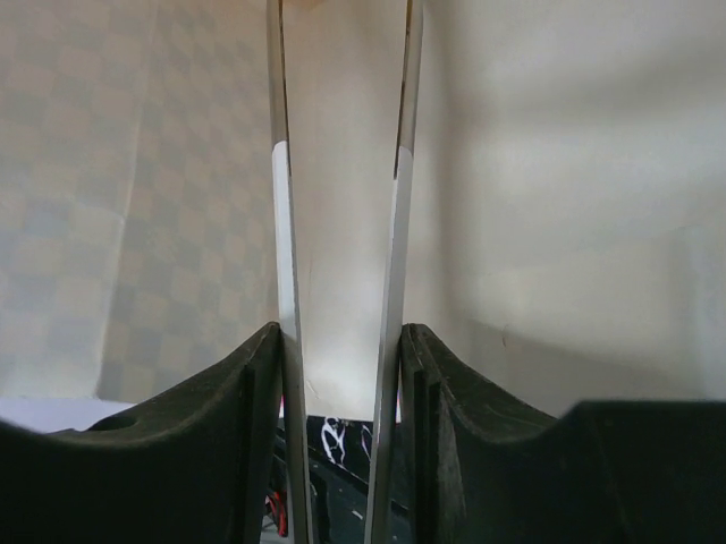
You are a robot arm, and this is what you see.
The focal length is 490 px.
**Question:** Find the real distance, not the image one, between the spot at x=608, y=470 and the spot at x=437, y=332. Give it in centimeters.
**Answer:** 21.2 cm

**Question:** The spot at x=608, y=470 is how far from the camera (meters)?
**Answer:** 0.037 m

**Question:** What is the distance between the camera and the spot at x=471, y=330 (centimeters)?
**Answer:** 23.1 cm

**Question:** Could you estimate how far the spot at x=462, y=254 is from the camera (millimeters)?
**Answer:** 230 mm

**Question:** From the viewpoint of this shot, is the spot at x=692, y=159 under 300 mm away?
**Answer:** yes

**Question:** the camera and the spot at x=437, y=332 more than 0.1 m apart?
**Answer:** yes

